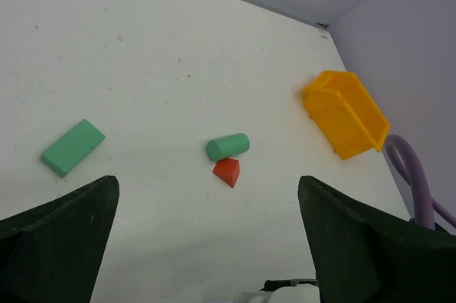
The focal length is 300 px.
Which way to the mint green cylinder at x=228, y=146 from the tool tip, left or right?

right

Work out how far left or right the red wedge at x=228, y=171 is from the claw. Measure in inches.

0.7 to the right

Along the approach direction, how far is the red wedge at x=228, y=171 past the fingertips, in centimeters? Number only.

16.9

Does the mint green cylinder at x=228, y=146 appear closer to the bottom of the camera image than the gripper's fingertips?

No.

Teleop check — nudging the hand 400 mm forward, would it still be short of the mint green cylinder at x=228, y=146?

No.

